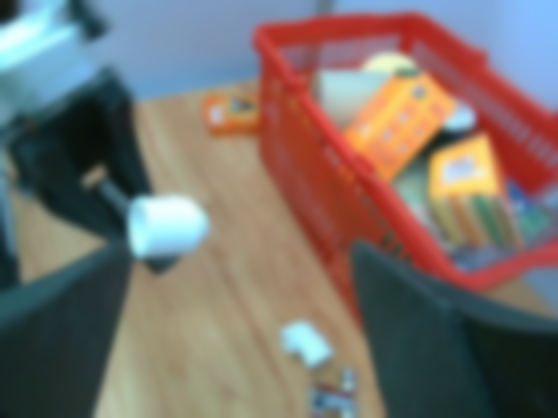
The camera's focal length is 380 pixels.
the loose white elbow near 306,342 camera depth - 0.47 m
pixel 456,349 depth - 0.08 m
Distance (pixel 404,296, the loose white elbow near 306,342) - 0.39 m
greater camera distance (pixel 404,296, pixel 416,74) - pixel 416,74
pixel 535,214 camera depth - 0.46 m
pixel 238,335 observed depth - 0.49 m
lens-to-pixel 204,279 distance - 0.53 m
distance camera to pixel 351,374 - 0.47 m
